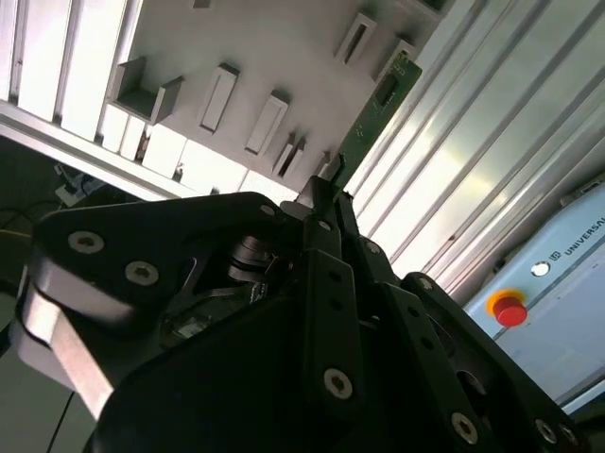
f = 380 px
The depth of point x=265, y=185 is 37.0 cm.
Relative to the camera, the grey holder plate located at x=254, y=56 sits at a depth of 30.0 cm.
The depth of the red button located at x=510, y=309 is 35.7 cm.
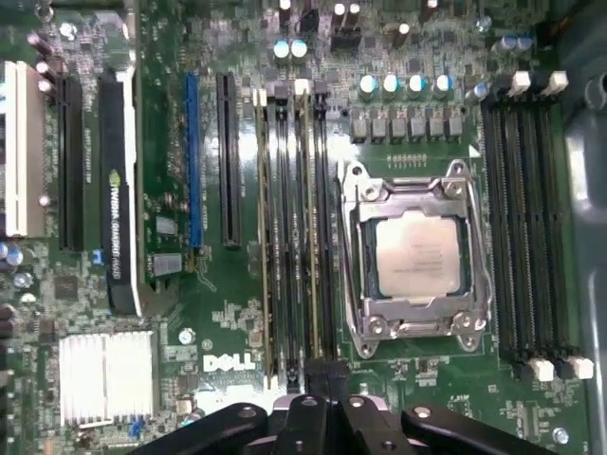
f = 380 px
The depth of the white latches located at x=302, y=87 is 18.5 cm.
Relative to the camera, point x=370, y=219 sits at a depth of 19.6 cm.
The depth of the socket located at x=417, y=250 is 19.4 cm.
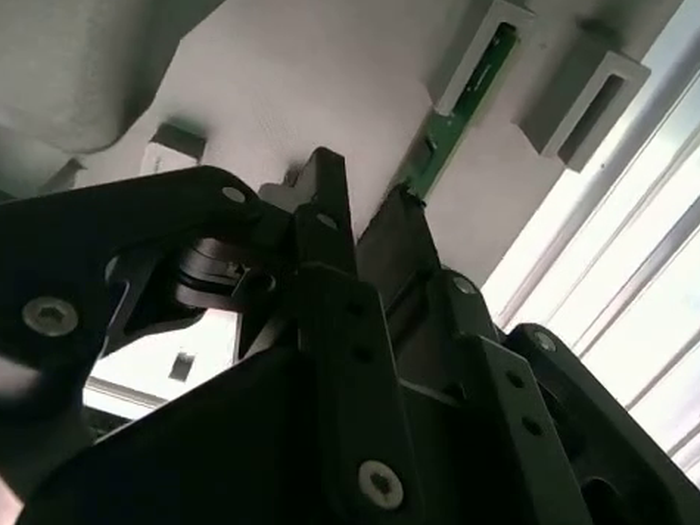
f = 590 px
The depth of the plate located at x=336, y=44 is 18.1 cm.
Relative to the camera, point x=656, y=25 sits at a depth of 18.0 cm.
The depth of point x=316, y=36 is 18.0 cm.
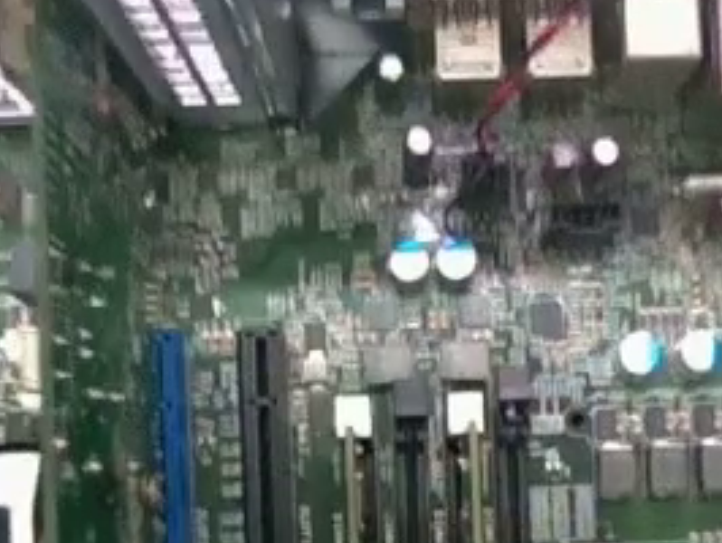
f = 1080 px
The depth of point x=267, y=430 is 21.4 cm.
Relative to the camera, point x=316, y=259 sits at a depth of 22.5 cm.
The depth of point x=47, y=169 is 15.8 cm.
